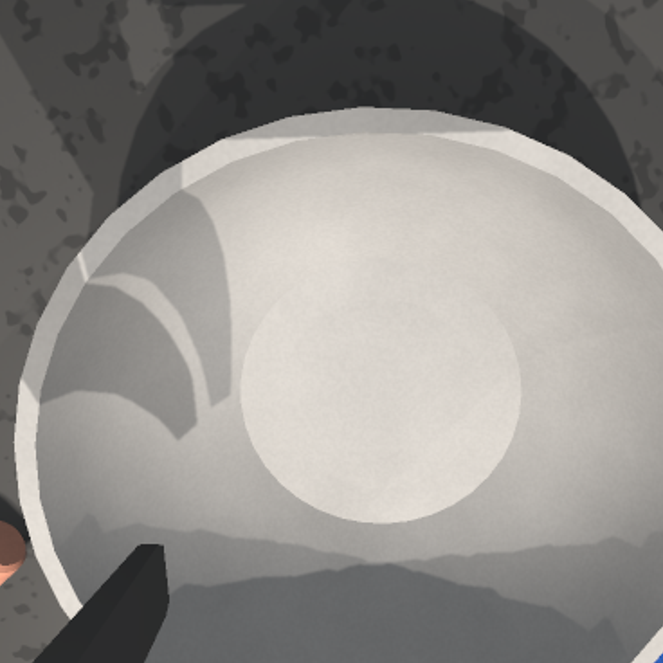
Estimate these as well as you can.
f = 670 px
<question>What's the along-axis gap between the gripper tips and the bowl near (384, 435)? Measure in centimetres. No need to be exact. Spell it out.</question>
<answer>four centimetres</answer>
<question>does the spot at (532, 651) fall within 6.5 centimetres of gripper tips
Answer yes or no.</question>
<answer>yes</answer>
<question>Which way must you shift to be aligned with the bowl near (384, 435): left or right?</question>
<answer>left</answer>
